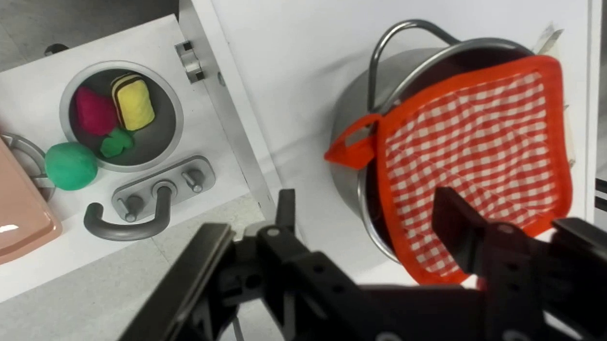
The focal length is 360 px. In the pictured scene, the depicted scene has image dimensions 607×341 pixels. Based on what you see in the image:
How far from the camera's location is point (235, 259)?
11.8 centimetres

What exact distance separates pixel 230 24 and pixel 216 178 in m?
0.45

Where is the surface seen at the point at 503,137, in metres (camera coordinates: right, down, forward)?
(0.103, -0.017, 0.183)

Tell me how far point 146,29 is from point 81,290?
922mm

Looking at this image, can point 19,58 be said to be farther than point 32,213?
Yes

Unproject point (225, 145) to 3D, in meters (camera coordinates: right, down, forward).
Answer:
(-0.128, -0.042, 0.588)

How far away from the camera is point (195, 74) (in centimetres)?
41.2

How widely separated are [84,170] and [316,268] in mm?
504

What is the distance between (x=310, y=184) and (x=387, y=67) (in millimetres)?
80

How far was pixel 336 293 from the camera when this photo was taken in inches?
3.24

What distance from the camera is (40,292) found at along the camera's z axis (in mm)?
1045

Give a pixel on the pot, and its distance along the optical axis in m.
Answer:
(355, 95), 0.197 m

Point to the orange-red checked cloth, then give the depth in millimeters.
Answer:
[480, 141], 181 millimeters

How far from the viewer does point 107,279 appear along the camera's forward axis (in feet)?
3.57

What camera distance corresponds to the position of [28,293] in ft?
3.40

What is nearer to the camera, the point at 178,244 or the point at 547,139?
the point at 547,139

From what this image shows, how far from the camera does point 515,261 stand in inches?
3.72

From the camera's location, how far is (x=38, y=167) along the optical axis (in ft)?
1.67

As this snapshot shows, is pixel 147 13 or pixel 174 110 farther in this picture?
pixel 147 13
